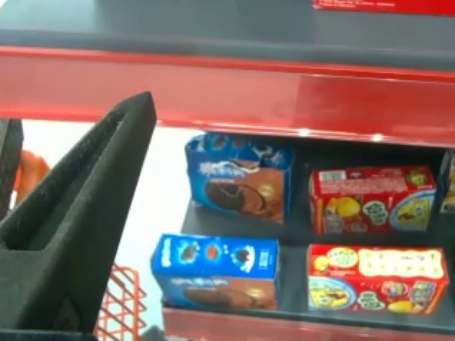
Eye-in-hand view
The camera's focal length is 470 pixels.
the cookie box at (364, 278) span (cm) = 14.6
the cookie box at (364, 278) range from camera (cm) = 49.7
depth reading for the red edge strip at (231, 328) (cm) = 54.4
